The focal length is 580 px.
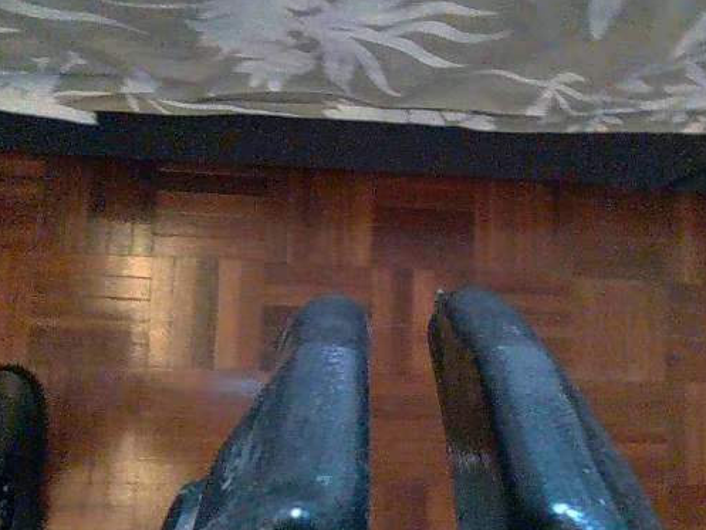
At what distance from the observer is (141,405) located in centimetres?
65.9

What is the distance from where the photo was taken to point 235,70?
0.46 metres

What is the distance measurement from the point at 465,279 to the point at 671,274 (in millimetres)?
294

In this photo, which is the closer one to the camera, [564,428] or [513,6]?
[564,428]

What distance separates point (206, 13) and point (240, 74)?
7.0cm

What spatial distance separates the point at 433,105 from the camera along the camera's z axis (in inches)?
20.09

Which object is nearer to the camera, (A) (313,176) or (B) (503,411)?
(B) (503,411)

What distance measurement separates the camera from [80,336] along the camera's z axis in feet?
2.17

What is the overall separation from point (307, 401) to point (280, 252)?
2.093 feet

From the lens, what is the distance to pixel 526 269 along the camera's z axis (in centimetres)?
72.9

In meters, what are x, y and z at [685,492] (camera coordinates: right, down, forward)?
(0.445, 0.304, 0.730)

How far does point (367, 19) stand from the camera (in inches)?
15.88

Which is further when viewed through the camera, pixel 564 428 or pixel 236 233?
pixel 236 233

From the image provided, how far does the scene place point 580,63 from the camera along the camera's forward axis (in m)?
0.46

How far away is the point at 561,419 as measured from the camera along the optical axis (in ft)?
0.20

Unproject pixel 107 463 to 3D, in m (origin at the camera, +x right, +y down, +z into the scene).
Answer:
(-0.279, 0.226, 0.647)

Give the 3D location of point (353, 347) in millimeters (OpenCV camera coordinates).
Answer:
(0, 11, 76)

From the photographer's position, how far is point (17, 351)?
65.3 centimetres

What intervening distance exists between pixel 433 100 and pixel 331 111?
0.09 metres

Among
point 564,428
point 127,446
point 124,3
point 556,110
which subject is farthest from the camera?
point 127,446

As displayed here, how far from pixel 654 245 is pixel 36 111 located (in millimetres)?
733

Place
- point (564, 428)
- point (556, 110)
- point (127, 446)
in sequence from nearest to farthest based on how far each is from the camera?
point (564, 428) < point (556, 110) < point (127, 446)

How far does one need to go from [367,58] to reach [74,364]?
0.48 meters
